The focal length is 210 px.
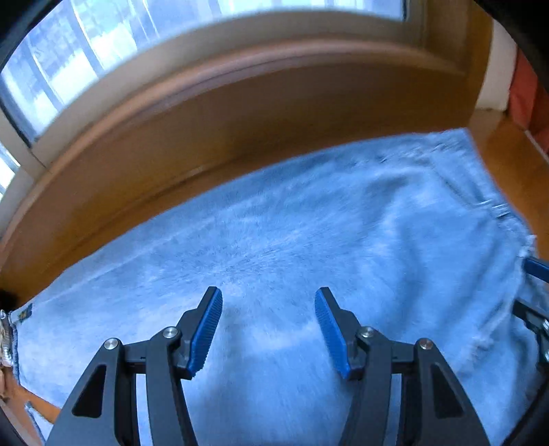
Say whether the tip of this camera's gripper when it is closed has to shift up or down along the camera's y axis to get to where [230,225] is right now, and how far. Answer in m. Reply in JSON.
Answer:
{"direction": "up", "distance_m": 0.043}

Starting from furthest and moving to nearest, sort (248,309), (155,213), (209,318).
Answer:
1. (155,213)
2. (248,309)
3. (209,318)

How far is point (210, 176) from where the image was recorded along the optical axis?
20.7 centimetres

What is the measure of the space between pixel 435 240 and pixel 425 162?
0.09 m

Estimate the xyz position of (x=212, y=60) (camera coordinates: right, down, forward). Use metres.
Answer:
(-0.070, -0.215, 0.187)

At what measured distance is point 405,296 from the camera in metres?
0.12

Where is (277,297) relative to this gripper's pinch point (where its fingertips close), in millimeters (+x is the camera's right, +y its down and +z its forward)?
(5, 6, 6)

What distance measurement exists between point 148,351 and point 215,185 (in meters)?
0.17

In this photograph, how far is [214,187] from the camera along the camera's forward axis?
0.645 feet

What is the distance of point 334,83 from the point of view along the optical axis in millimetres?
170

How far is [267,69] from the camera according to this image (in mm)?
153

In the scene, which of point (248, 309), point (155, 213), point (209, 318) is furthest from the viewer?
point (155, 213)

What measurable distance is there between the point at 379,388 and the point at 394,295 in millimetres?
86

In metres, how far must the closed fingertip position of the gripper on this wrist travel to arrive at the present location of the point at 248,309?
0.02

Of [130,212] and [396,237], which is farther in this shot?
[130,212]

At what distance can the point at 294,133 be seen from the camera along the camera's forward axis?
8.24 inches

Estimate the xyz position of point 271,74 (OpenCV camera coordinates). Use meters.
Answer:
(0.001, -0.150, 0.155)

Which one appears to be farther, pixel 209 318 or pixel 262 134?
pixel 262 134

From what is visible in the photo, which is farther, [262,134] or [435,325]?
[262,134]

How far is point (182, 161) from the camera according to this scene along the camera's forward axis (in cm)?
19.8

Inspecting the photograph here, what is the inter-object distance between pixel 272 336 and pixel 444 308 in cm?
12.3

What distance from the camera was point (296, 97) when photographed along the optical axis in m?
0.18

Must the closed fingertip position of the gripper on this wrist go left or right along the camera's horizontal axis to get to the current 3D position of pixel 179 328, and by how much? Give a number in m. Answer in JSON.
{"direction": "left", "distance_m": 0.037}

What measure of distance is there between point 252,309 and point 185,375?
7.8 cm

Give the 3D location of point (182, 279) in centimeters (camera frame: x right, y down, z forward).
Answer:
(-7.0, 3.4, 15.5)

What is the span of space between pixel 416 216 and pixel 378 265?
2.40 inches

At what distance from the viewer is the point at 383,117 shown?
0.684ft
